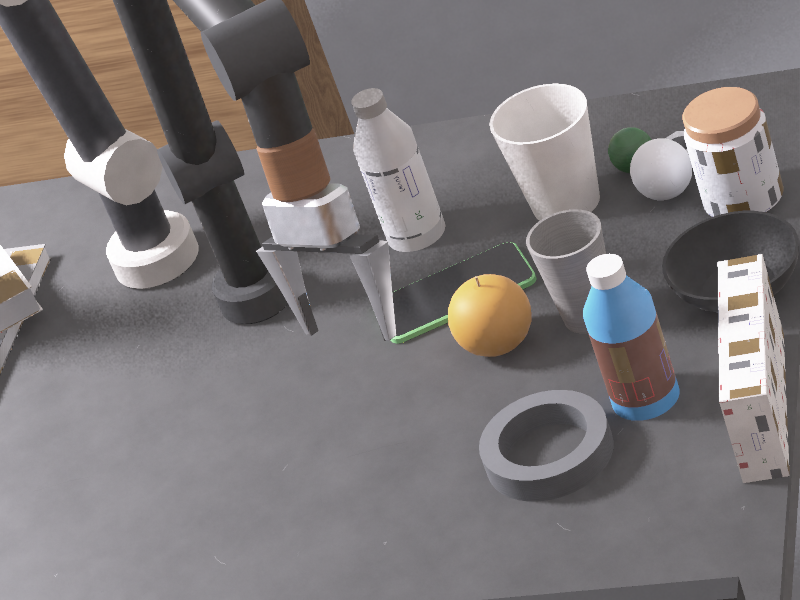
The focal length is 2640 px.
Which is the more distant of the box at (752, 369) and the ball at (626, 147)? It would be the ball.
What depth would a depth sensor at the camera report for the bottle at (395, 175)? [m] 2.43 m from the camera.
depth from camera for the point at (204, 163)
[m] Approximately 2.37 m.
Estimate the distance from the camera to the jar at (731, 152). [m] It's about 2.31 m away.
Which is further into the scene, the point at (698, 128) or the point at (340, 209)? The point at (698, 128) is further.
How far are the bottle at (395, 175) and the box at (752, 369) from each other? [m] About 0.48 m, straight-line.
Depth reading at the point at (625, 279)? [m] Around 2.14 m.
the depth at the point at (501, 253)? [m] Close to 2.42 m.
